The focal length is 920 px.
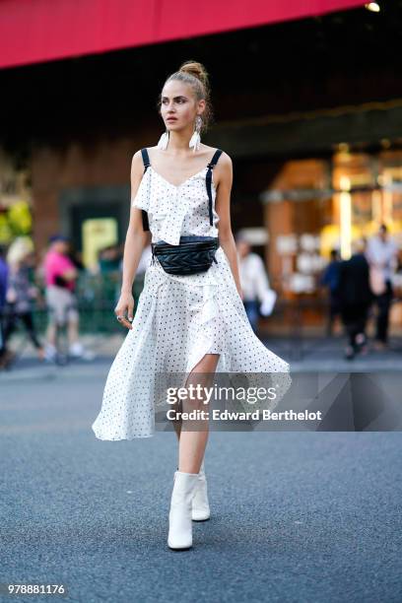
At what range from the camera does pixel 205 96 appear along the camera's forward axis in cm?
415

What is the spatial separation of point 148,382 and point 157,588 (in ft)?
3.28

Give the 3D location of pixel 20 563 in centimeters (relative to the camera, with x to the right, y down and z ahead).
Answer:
(-74, 108, 379)

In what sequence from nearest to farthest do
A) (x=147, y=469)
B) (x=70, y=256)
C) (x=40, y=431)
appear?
1. (x=147, y=469)
2. (x=40, y=431)
3. (x=70, y=256)

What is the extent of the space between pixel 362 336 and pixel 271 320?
560cm

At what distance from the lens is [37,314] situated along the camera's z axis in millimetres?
18188

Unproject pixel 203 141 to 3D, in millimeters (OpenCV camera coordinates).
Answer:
(46, -2986, 17141)

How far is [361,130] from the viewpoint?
16.0 m

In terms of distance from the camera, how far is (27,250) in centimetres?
1388

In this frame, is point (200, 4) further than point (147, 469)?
Yes

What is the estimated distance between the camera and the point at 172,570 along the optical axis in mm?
3641

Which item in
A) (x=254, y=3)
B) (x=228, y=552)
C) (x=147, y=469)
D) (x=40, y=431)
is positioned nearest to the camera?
(x=228, y=552)

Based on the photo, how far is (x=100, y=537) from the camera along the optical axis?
417cm

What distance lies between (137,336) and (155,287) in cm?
24

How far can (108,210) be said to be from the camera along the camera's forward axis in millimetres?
18484

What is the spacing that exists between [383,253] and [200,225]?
35.1ft

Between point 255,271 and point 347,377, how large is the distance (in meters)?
3.25

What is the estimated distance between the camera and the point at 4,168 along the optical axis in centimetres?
2005

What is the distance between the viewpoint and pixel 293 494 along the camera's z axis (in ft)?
16.5

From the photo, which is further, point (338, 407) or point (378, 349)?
point (378, 349)

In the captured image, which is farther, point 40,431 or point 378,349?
point 378,349

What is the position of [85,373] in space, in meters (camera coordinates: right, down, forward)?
(-1.53, 0.96, 12.15)

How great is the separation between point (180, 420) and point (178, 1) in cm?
1034
